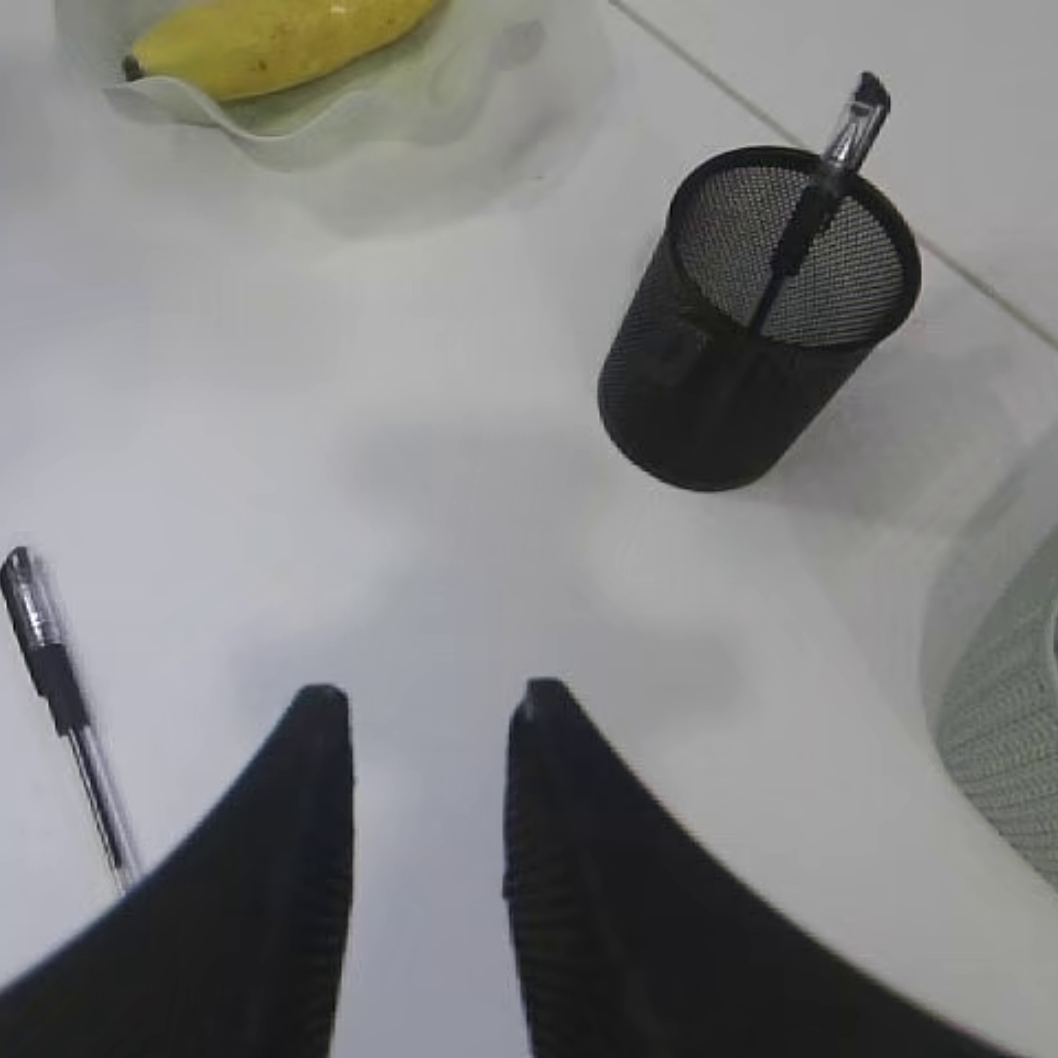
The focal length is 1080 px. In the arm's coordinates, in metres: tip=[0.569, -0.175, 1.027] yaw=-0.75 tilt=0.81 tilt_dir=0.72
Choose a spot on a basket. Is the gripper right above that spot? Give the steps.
Basket: at (1021, 754)
Where the gripper would land: (337, 848)
Gap right in the image ≈ 0.202 m
Gap up in the image ≈ 0.021 m
Image right, in the arm's axes = (cos(yaw), sin(yaw)) = (cos(-0.75), sin(-0.75)) = (0.732, -0.682)
Image up, in the arm's axes = (-sin(yaw), cos(yaw)) = (0.682, 0.732)
Move = gap right × image right + gap up × image up = 0.202 × (0.732, -0.682) + 0.021 × (0.682, 0.732) = (0.162, -0.122) m
Target = tip + move = (0.569, -0.175) + (0.162, -0.122) = (0.731, -0.297) m
Distance to move = √(0.162² + (-0.122)²) = 0.203 m
Lined up (within 0.02 m)? 0.203 ≥ 0.02, so no
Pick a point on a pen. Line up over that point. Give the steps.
Pen: at (31, 611)
Where the gripper would land: (337, 848)
Gap right in the image ≈ -0.104 m
Gap up in the image ≈ 0.078 m
Image right, in the arm's axes = (cos(yaw), sin(yaw)) = (cos(-0.75), sin(-0.75)) = (0.732, -0.682)
Image up, in the arm's axes = (-sin(yaw), cos(yaw)) = (0.682, 0.732)
Move = gap right × image right + gap up × image up = -0.104 × (0.732, -0.682) + 0.078 × (0.682, 0.732) = (-0.023, 0.128) m
Target = tip + move = (0.569, -0.175) + (-0.023, 0.128) = (0.546, -0.047) m
Distance to move = √((-0.023)² + 0.128²) = 0.130 m
Already lined up (within 0.02 m)? 0.130 ≥ 0.02, so no
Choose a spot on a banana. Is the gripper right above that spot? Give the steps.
Banana: at (239, 49)
Where the gripper would land: (337, 848)
Gap right in the image ≈ -0.045 m
Gap up in the image ≈ 0.320 m
Image right, in the arm's axes = (cos(yaw), sin(yaw)) = (cos(-0.75), sin(-0.75)) = (0.732, -0.682)
Image up, in the arm's axes = (-sin(yaw), cos(yaw)) = (0.682, 0.732)
Move = gap right × image right + gap up × image up = -0.045 × (0.732, -0.682) + 0.320 × (0.682, 0.732) = (0.185, 0.265) m
Target = tip + move = (0.569, -0.175) + (0.185, 0.265) = (0.754, 0.090) m
Distance to move = √(0.185² + 0.265²) = 0.323 m
Lined up (within 0.02 m)? 0.323 ≥ 0.02, so no
